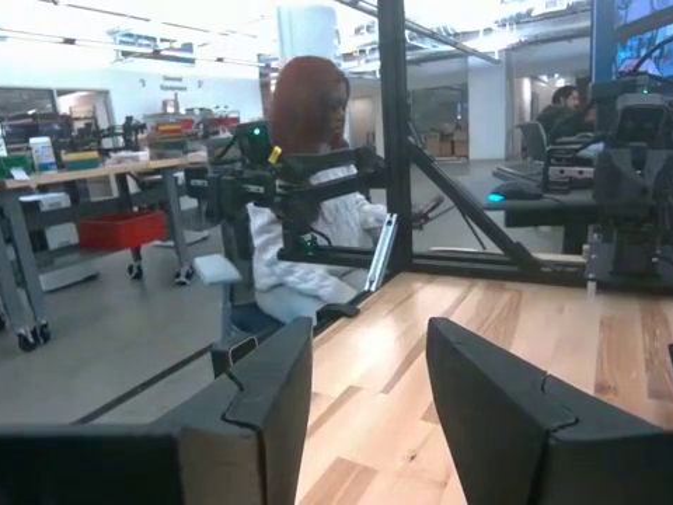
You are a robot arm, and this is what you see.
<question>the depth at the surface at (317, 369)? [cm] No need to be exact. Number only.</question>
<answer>52</answer>
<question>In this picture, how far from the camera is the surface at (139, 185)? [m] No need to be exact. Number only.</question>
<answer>3.31</answer>
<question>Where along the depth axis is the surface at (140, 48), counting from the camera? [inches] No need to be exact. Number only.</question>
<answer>182</answer>
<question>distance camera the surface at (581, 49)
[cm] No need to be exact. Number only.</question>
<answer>429</answer>
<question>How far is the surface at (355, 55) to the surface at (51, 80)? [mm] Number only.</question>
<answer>2998</answer>
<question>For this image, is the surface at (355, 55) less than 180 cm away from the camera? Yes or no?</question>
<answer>No</answer>
